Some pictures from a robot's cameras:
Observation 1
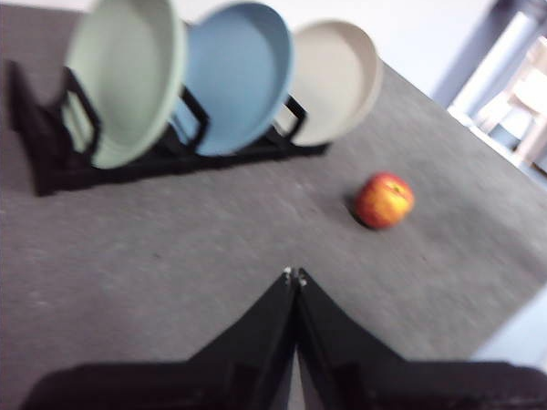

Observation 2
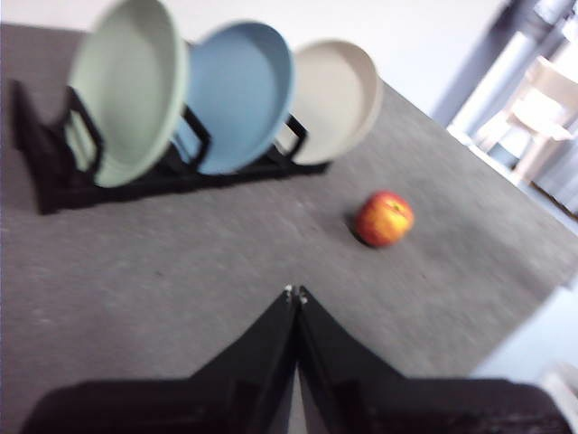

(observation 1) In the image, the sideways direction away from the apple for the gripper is left.
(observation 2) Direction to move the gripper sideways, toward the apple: right.
